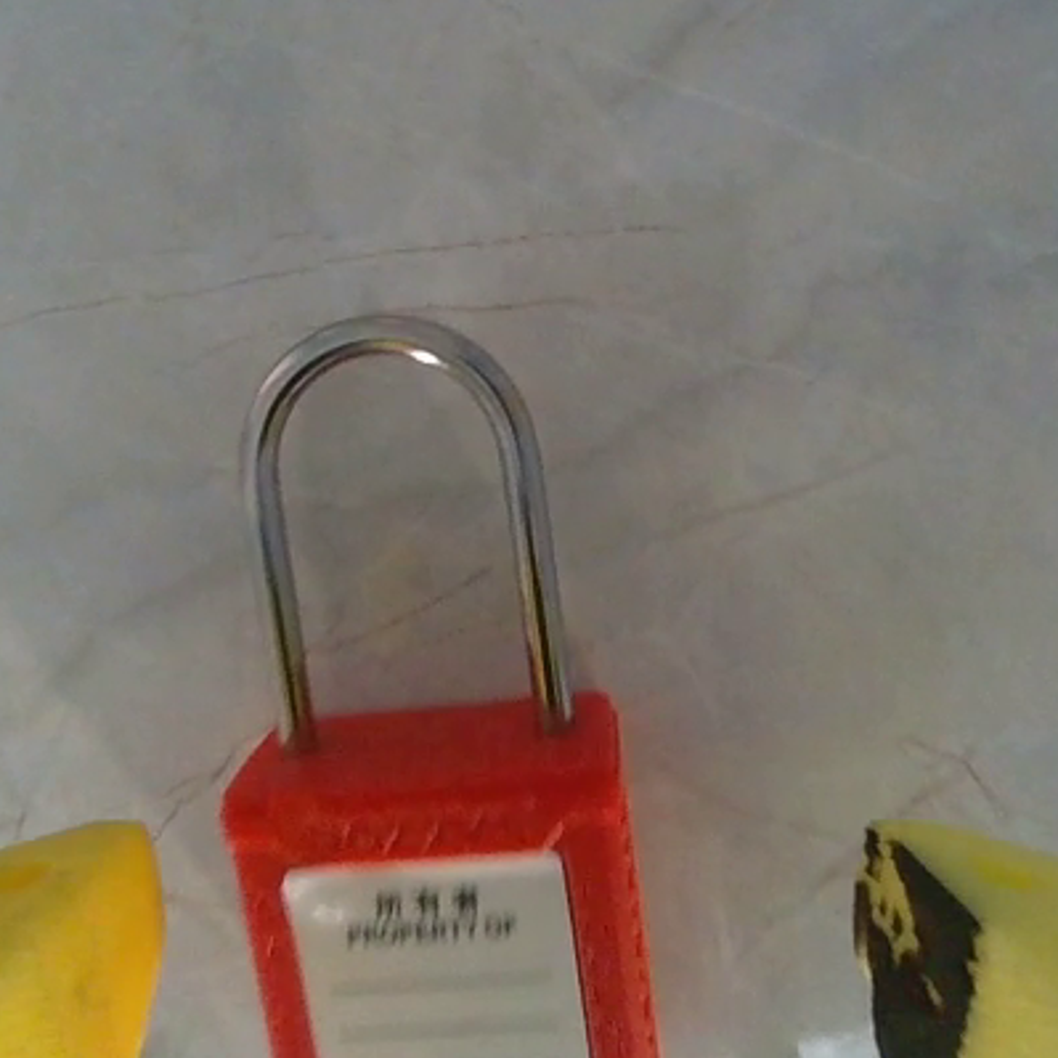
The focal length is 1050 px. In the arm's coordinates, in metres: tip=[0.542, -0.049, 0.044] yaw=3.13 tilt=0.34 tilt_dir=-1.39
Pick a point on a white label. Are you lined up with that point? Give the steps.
White label: at (444, 974)
Spot straight below the gripper: (508, 856)
Gap right in the image ≈ -0.006 m
Gap up in the image ≈ -0.013 m
Image right, in the arm's axes = (cos(yaw), sin(yaw)) = (cos(3.13), sin(3.13)) = (-1.000, 0.012)
Image up, in the arm's axes = (-sin(yaw), cos(yaw)) = (-0.012, -1.000)
Move = gap right * image right + gap up * image up = -0.006 * (-1.000, 0.012) + (-0.013) * (-0.012, -1.000) = (0.006, 0.013) m
New position = tip + move = (0.542, -0.049) + (0.006, 0.013) = (0.548, -0.036) m
Length of the move = sqrt(0.006^2 + 0.013^2) = 0.014 m
Lined up (within 0.02 m)? 0.014 < 0.02, so yes
